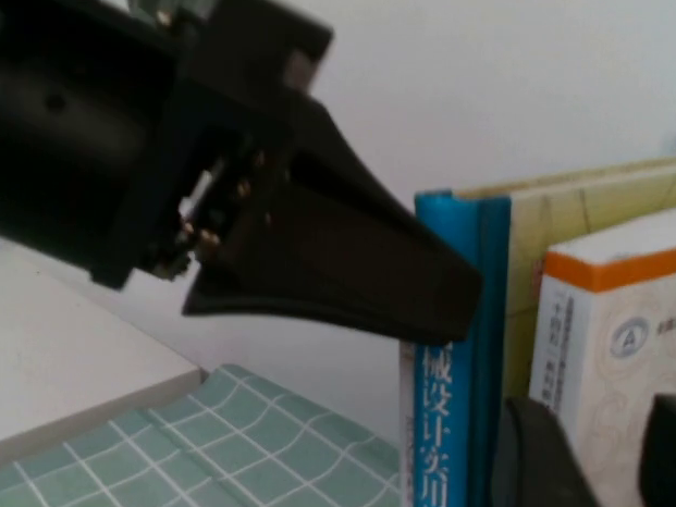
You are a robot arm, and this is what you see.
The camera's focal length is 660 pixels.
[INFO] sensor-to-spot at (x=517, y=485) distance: 84 millimetres.
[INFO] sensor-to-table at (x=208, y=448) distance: 497 millimetres.
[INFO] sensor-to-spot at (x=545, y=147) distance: 367 millimetres.
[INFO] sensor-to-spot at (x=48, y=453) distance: 490 millimetres.
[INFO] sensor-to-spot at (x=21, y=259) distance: 863 millimetres.
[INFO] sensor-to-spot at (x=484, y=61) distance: 379 millimetres.
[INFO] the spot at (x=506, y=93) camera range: 374 millimetres.
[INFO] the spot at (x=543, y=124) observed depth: 365 millimetres.
